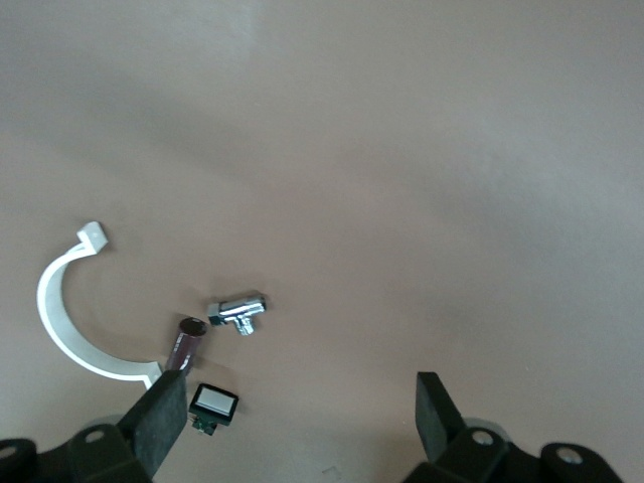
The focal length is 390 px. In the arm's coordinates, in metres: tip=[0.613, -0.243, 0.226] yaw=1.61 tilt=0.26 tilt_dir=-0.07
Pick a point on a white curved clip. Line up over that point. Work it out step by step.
White curved clip: at (61, 329)
Spot straight below the gripper: (320, 228)
Error right in the image ≈ -0.287 m
Error up in the image ≈ -0.111 m
Image right, in the arm's axes = (cos(yaw), sin(yaw)) = (cos(1.61), sin(1.61)) = (-0.039, 0.999)
Image up, in the arm's axes = (-sin(yaw), cos(yaw)) = (-0.999, -0.039)
Move = error right × image right + error up × image up = -0.287 × (-0.039, 0.999) + (-0.111) × (-0.999, -0.039) = (0.122, -0.282) m
Goal = tip + move = (0.613, -0.243) + (0.122, -0.282) = (0.735, -0.525) m
Distance to move = √(0.122² + (-0.282)²) = 0.307 m
Already lined up (within 0.02 m)? 0.307 ≥ 0.02, so no
